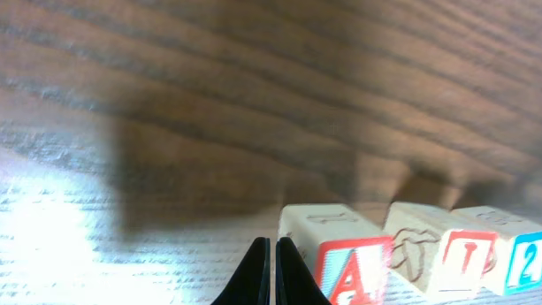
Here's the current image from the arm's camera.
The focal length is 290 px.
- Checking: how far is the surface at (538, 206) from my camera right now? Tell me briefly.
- In this image, the depth of the surface at (538, 206) is roughly 178 millimeters.
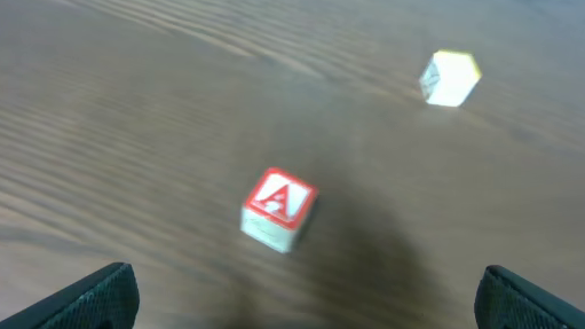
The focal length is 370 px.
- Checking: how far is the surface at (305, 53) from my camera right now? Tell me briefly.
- In this image, the depth of the surface at (305, 53) is roughly 318 millimeters.
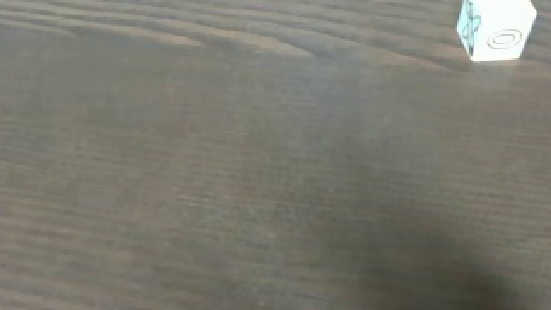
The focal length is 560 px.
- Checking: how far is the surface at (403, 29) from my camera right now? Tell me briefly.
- In this image, the depth of the surface at (403, 29) is roughly 317 millimeters.
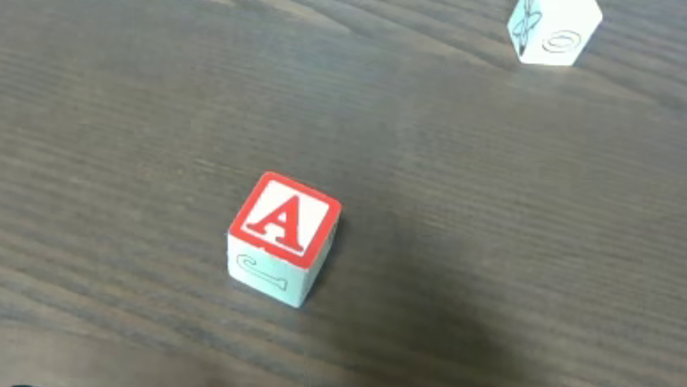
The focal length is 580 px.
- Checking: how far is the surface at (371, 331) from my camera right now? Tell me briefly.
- In this image, the depth of the surface at (371, 331) is roughly 205 millimeters.
